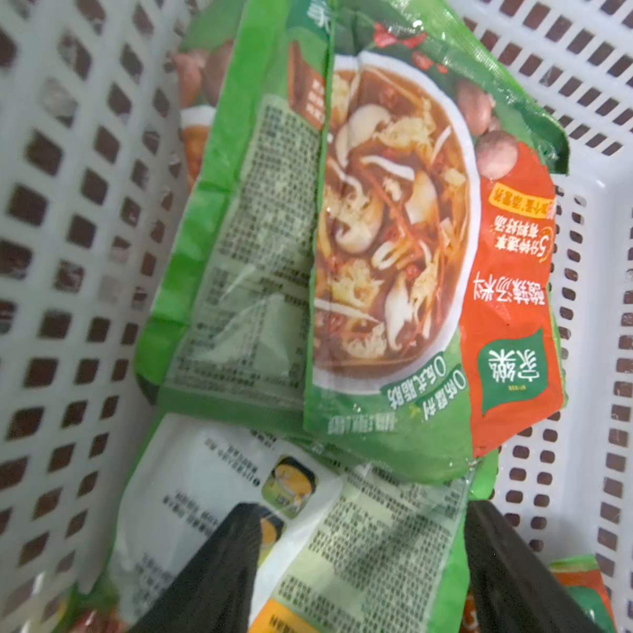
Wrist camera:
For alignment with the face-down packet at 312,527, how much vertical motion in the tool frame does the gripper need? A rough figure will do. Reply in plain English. In the wrist camera image, the vertical offset of the face-down packet at 312,527 from the gripper's pointing line is 3 centimetres down.
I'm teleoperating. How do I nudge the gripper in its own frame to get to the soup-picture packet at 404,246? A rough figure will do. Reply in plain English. Measured from the fingertips in the gripper frame, the soup-picture packet at 404,246 lies 1 centimetre to the right, 5 centimetres up and 6 centimetres forward.
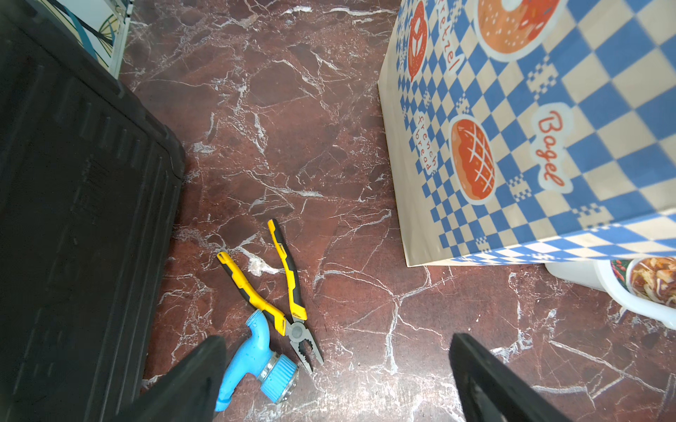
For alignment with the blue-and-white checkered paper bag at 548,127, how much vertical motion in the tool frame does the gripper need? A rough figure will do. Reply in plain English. In the wrist camera image, the vertical offset of the blue-and-white checkered paper bag at 548,127 from the gripper's pointing line is 7 centimetres up.
